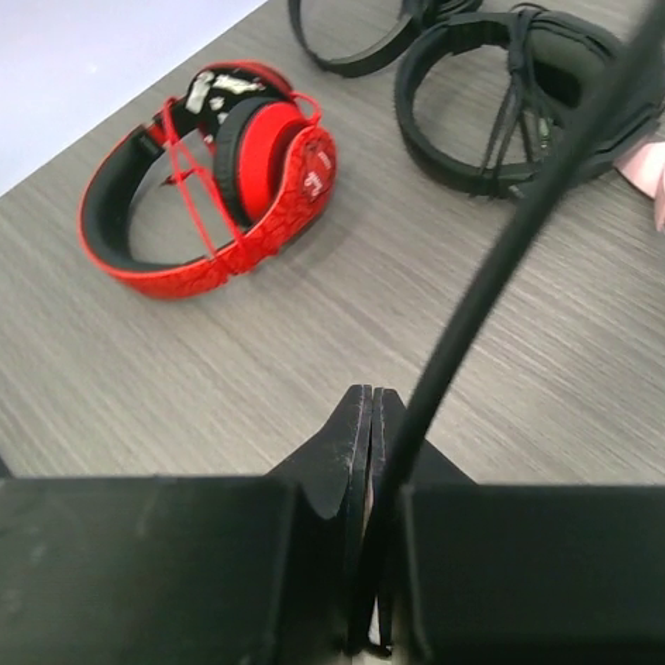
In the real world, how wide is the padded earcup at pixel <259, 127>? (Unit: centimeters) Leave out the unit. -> 4.6
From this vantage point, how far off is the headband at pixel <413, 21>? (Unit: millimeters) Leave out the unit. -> 444
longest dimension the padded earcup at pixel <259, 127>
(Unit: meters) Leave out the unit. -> 0.079
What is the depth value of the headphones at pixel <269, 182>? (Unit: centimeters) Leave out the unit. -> 35.2
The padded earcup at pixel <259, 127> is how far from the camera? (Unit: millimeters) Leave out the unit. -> 347
